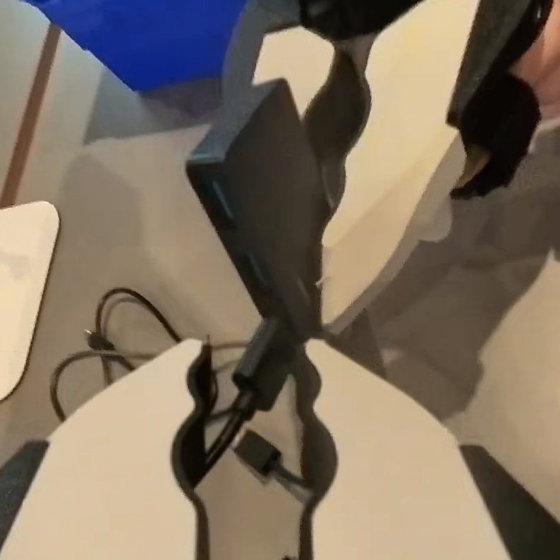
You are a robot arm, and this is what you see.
(1) Camera-wise, the spot at (214, 106) or the spot at (525, 380), which is closer?
Solution: the spot at (525, 380)
(2) Camera-wise, the spot at (492, 558) or the spot at (207, 185), which is closer?
Solution: the spot at (492, 558)
(3) Camera-wise, the spot at (534, 207) or the spot at (207, 25), which is closer?
Solution: the spot at (534, 207)
(4) Give the depth of the spot at (1, 352) relative to the camera.
Solution: approx. 41.4 cm
(5) distance the spot at (1, 352) and the spot at (207, 25)
Solution: approx. 26.9 cm
